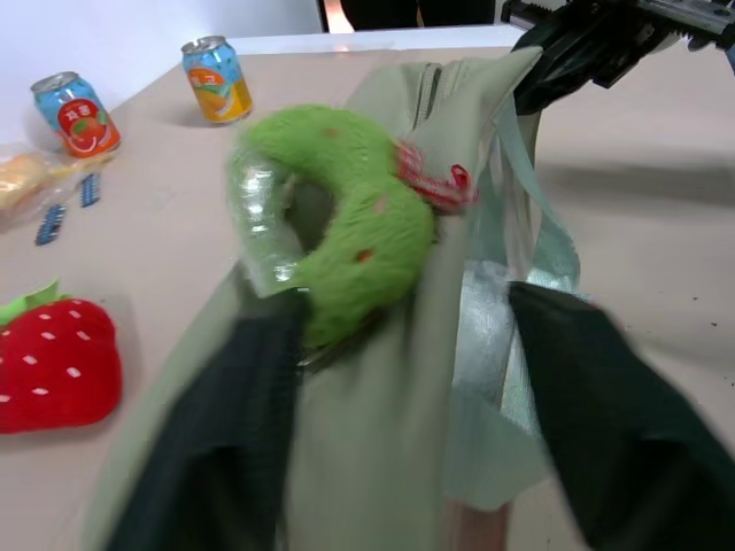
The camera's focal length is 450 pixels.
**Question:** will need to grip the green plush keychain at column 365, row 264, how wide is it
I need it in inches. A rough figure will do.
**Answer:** Approximately 2 inches

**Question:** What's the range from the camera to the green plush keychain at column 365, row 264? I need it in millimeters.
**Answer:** Approximately 110 millimeters

